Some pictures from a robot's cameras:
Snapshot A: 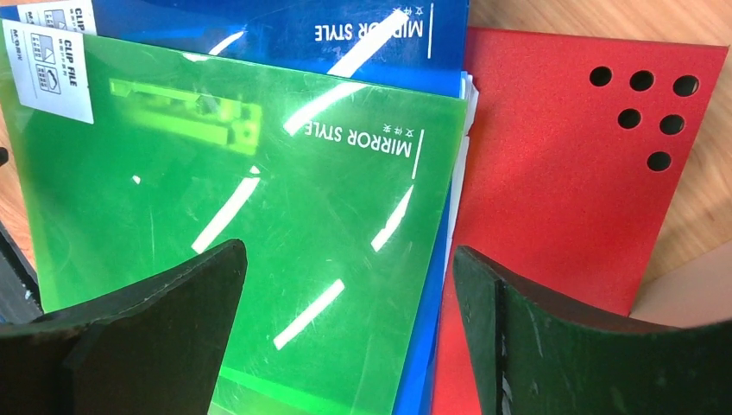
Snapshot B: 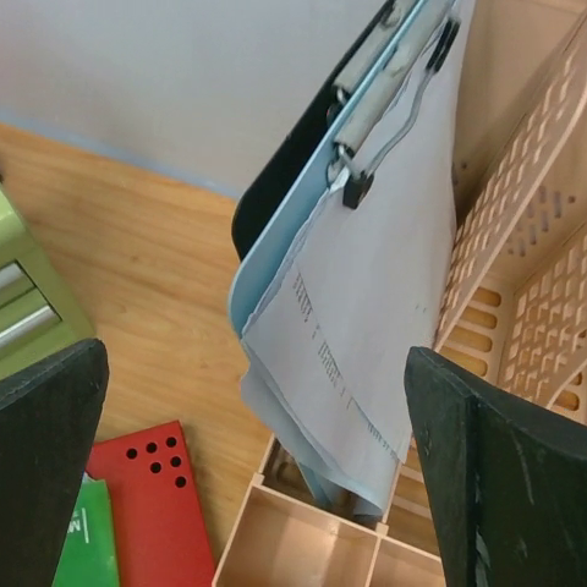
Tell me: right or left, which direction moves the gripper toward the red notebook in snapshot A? right
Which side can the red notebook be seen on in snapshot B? left
